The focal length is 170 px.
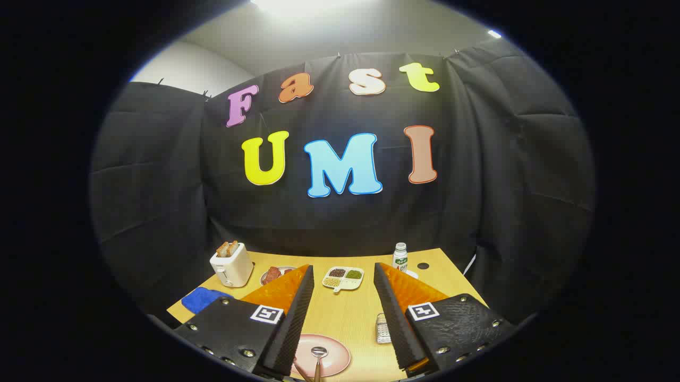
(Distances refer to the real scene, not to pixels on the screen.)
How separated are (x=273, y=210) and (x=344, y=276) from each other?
1.582 ft

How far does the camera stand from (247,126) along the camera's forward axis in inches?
28.24

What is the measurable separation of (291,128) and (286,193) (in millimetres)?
349

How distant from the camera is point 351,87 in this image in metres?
0.625

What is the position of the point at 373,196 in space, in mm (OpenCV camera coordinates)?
(124, -10, 732)

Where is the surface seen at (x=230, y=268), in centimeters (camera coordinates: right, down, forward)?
(-41.3, 29.4, 48.8)

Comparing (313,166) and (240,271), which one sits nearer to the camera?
(240,271)

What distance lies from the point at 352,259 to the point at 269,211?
481mm

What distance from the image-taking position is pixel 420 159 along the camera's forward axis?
67.2cm

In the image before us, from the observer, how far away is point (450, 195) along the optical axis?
0.686m

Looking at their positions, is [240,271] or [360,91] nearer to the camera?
[240,271]

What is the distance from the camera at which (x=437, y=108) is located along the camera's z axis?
60.5cm

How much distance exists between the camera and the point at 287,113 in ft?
2.251

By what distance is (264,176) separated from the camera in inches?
30.15

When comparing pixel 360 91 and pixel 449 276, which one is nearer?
pixel 449 276

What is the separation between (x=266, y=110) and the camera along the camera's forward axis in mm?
691

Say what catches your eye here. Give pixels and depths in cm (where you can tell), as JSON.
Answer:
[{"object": "fork", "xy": [300, 371]}, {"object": "table", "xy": [345, 318], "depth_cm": 39.3}]

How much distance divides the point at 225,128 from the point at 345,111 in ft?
2.204
